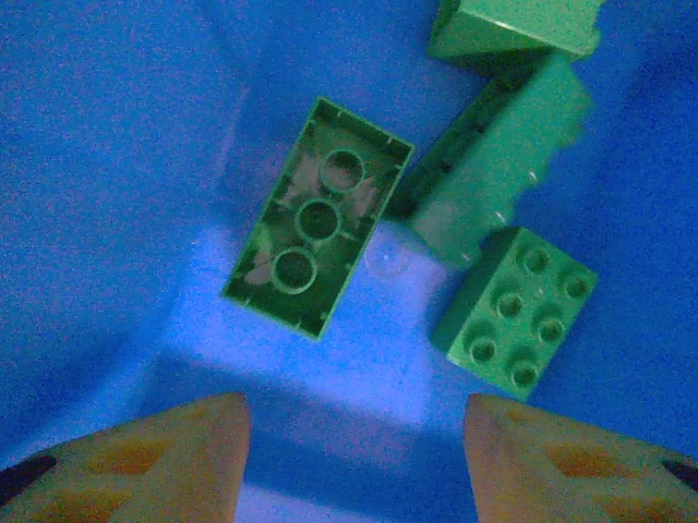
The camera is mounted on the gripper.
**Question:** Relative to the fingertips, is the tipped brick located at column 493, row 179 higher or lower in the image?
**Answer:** Higher

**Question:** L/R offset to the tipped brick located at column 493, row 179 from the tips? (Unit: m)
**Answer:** Right 0.038 meters

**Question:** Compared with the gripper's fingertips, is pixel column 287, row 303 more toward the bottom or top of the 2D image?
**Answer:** Top

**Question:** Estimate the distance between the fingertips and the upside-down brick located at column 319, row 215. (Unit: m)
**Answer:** About 0.060 meters

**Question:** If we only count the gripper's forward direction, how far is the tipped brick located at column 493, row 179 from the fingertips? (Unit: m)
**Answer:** About 0.048 meters

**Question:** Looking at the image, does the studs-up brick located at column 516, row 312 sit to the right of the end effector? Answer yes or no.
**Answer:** Yes

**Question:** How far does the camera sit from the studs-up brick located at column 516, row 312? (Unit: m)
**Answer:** About 0.133 meters

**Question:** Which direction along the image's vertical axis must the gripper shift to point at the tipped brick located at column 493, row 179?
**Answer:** Up

